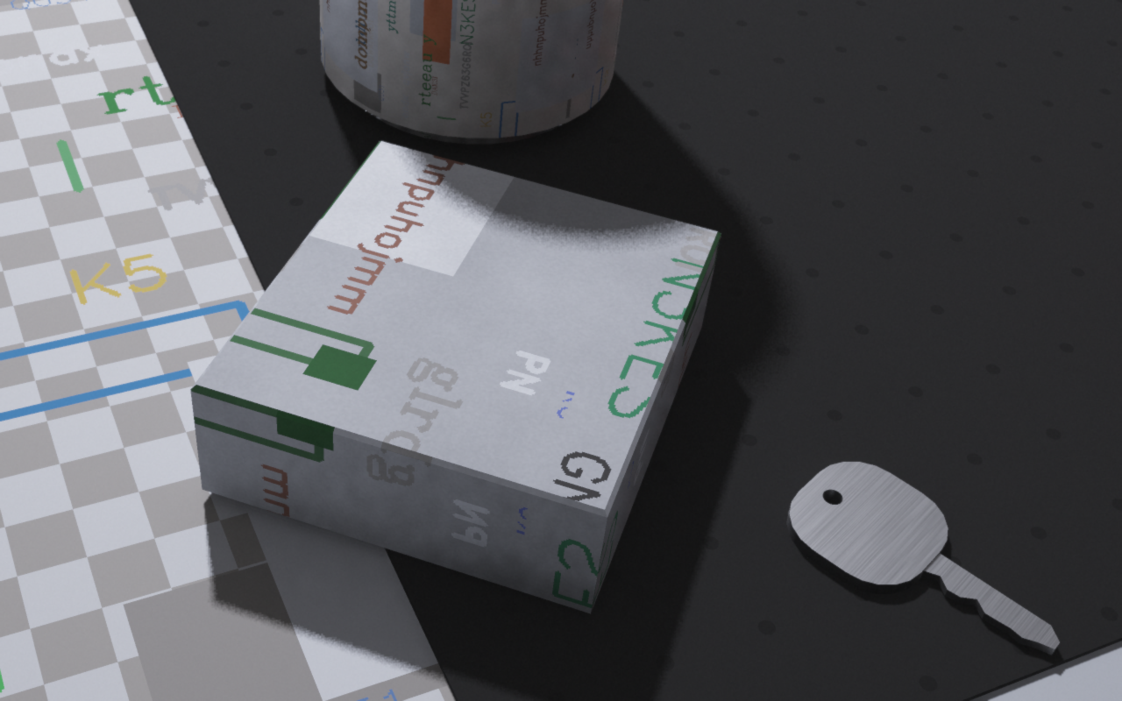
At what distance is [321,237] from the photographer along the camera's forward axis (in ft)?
0.941

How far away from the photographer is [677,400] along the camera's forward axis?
0.302 m

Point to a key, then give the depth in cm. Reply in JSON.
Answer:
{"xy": [895, 545], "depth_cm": 27.5}

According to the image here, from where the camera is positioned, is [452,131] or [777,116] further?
[777,116]

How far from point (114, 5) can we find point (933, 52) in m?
0.233

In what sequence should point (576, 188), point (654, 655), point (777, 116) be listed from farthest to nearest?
point (777, 116) → point (576, 188) → point (654, 655)

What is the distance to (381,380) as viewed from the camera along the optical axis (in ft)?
0.848

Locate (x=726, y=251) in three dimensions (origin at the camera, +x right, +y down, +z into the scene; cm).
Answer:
(3.9, -2.3, 34.1)

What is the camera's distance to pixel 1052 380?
0.318 metres

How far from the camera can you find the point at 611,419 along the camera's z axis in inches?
10.11

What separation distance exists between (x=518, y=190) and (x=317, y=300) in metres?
0.054

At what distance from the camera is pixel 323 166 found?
351mm

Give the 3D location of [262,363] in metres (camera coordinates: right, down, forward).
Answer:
(-0.054, 0.002, 0.259)

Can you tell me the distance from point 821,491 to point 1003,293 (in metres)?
0.087

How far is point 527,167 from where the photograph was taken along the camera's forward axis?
1.175ft

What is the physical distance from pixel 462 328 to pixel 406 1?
3.92 inches

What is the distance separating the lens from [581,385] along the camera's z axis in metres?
0.262

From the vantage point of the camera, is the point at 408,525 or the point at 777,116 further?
the point at 777,116
